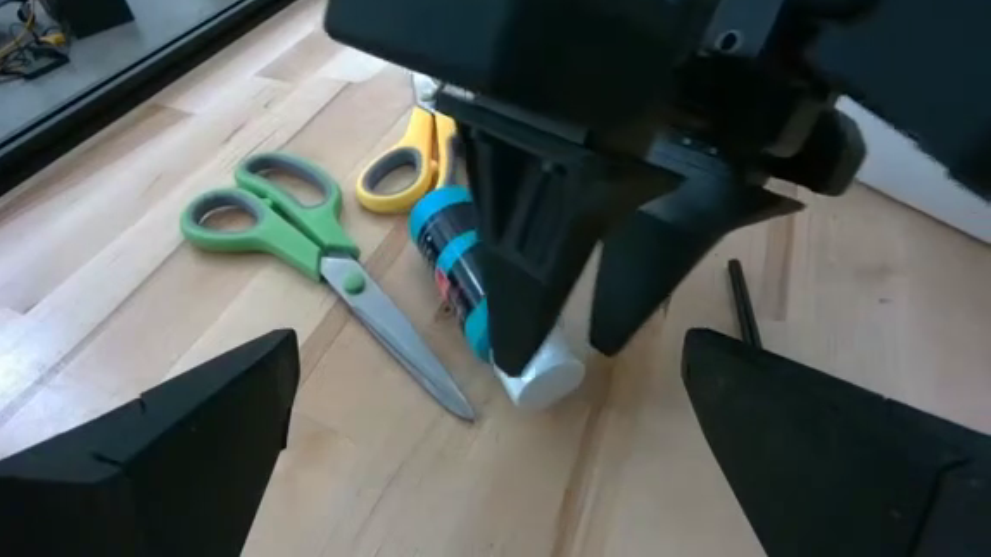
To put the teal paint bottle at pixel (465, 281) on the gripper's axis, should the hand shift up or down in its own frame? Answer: Down.
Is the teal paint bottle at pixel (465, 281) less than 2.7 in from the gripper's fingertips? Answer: No.
